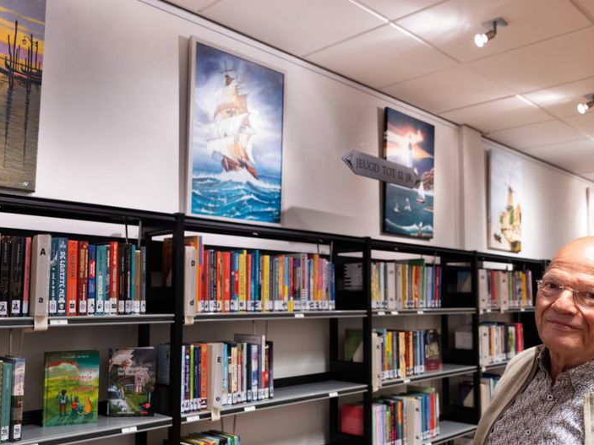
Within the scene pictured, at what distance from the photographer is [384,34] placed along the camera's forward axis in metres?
3.47

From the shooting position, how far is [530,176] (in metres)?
6.32

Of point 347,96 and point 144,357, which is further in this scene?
point 347,96

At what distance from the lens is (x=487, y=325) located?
4.79 m

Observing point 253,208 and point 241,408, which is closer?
point 241,408

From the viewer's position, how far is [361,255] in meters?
3.82

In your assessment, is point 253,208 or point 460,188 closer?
point 253,208

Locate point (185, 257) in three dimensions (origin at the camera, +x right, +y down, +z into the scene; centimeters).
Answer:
(-48, 15, 256)

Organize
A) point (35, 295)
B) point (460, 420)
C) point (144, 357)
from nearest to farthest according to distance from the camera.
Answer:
1. point (35, 295)
2. point (144, 357)
3. point (460, 420)

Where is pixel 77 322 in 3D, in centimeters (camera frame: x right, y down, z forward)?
(-82, 38, 220)

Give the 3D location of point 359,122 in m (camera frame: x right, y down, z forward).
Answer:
(0.44, -0.71, 4.22)

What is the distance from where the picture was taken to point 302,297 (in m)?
3.22

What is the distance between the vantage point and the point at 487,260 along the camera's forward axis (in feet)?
15.6

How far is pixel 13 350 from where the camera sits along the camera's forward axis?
2386 millimetres

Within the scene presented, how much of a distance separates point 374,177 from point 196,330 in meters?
1.52

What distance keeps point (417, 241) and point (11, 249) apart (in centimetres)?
325

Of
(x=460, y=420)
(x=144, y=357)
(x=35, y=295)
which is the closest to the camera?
(x=35, y=295)

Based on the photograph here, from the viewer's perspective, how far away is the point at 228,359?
9.11ft

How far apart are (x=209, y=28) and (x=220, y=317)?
162 centimetres

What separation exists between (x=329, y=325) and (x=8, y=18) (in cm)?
247

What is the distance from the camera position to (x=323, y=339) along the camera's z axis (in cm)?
378

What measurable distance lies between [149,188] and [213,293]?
24.6 inches

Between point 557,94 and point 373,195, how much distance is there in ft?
5.31
